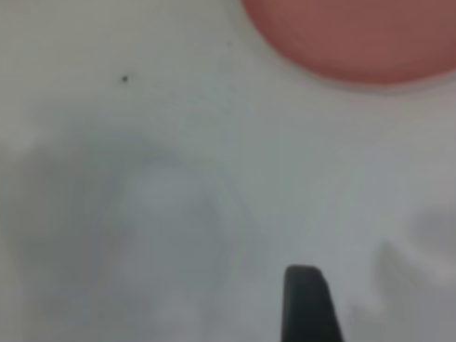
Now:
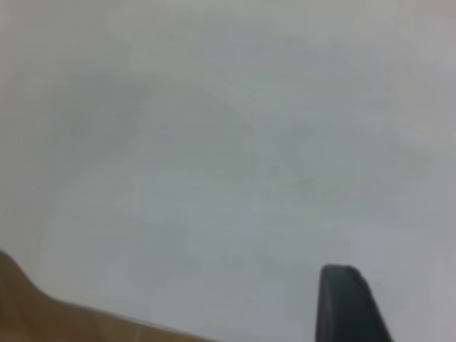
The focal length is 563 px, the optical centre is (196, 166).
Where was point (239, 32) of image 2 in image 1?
[383, 131]
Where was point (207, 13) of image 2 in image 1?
[337, 107]
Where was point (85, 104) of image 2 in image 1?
[200, 249]
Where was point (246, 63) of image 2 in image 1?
[397, 178]
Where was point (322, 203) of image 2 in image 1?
out of view
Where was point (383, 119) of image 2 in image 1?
out of view
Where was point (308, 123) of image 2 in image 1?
out of view
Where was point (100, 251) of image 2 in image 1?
out of view
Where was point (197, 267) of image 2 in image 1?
out of view
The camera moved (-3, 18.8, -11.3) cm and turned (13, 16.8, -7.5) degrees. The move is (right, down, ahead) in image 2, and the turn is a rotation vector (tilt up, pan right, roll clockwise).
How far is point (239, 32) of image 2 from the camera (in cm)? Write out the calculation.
Same point in image 1: (383, 131)
Lens distortion: small
With the camera's turn undone = (383, 131) rotated by (-13, -16.8, 7.5) degrees = (207, 272)
Shift in y = 272 - 32 = 240 px
Pixels from centre = 272 - 166 = 106 px
Depth = (focal length · move down - pixels from centre · move ahead) / shift = (563 · 18.8 - 106 · (-11.3)) / 240 = (10584.4 - (-1197.8)) / 240 = 11782.2 / 240 = 49.1 cm
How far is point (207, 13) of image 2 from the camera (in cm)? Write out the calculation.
Same point in image 1: (337, 107)
Lens distortion: small
With the camera's turn undone = (337, 107) rotated by (-13, -16.8, 7.5) degrees = (167, 243)
Shift in y = 243 - 13 = 230 px
Pixels from centre = 243 - 166 = 77 px
Depth = (focal length · move down - pixels from centre · move ahead) / shift = (563 · 18.8 - 77 · (-11.3)) / 230 = (10584.4 - (-870.1)) / 230 = 11454.5 / 230 = 49.8 cm
